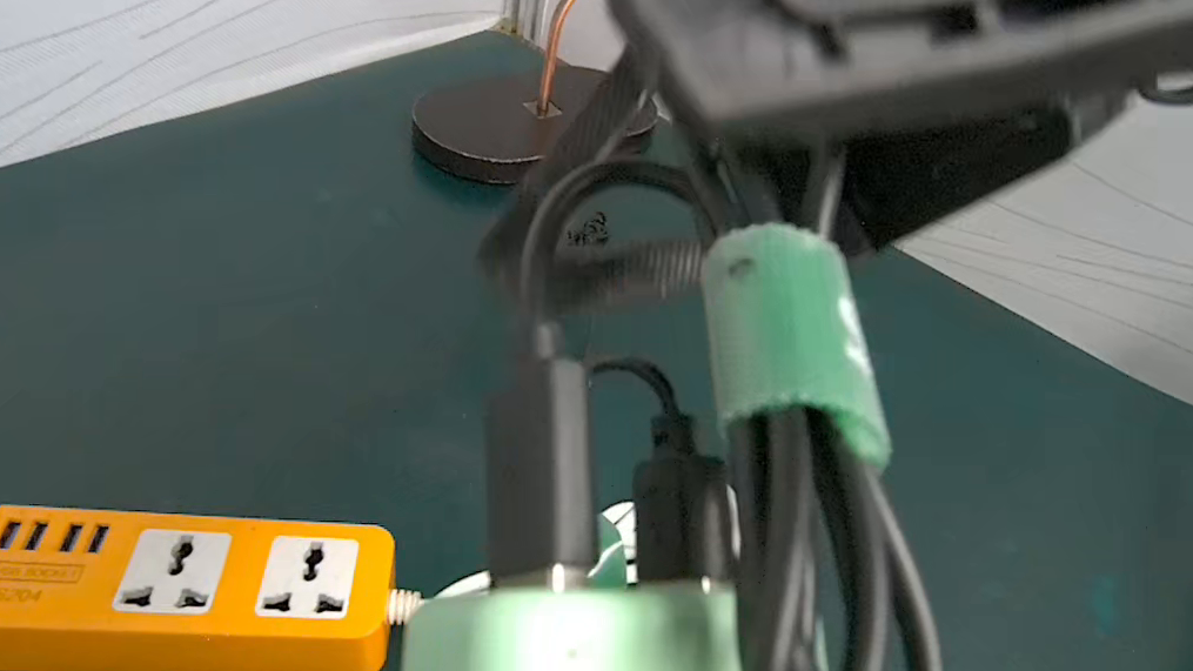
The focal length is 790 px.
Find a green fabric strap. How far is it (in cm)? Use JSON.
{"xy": [808, 354], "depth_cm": 7.3}
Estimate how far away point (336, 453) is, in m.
0.39
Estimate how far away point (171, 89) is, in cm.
56.3
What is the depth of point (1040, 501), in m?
0.46
